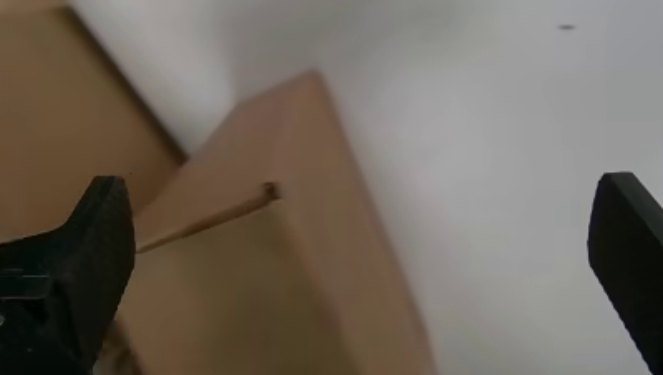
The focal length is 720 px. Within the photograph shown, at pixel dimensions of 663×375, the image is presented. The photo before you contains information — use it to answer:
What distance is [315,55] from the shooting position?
409 millimetres

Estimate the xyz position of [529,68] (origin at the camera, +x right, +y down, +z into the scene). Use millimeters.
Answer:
(114, -69, 420)

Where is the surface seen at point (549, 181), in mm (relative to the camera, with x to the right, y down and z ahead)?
(133, -4, 446)

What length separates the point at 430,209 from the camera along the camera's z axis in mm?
448

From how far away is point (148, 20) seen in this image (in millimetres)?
395

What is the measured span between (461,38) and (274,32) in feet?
0.349

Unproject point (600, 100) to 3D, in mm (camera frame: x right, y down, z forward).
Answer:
(158, -52, 429)

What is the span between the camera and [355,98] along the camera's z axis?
0.419m

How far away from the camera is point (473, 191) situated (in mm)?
445

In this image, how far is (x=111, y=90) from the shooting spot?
0.401 metres

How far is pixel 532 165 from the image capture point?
44.2 cm

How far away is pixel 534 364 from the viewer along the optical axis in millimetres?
494

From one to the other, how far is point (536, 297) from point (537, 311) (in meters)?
0.010

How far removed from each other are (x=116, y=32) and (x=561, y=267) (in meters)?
0.309

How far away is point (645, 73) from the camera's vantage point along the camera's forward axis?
425 millimetres
